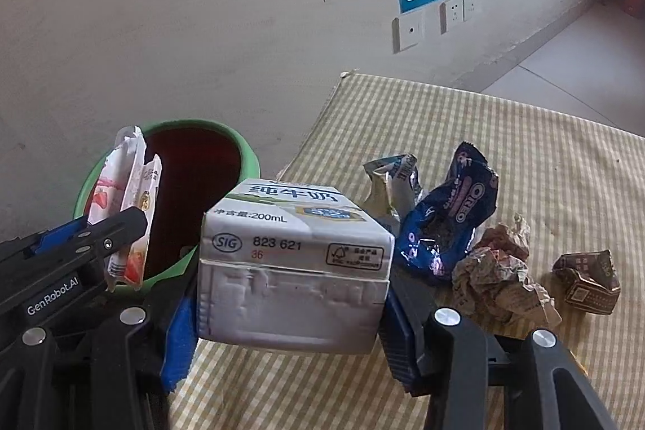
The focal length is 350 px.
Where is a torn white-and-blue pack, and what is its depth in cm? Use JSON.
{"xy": [391, 182], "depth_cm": 28.2}
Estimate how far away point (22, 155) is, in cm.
46.3
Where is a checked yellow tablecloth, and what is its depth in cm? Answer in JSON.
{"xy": [569, 146], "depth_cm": 29.5}
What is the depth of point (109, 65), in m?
0.47
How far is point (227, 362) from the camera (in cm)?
24.5
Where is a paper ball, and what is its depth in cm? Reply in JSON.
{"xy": [501, 281], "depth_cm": 18.4}
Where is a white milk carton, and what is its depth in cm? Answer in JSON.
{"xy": [295, 264], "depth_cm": 8.6}
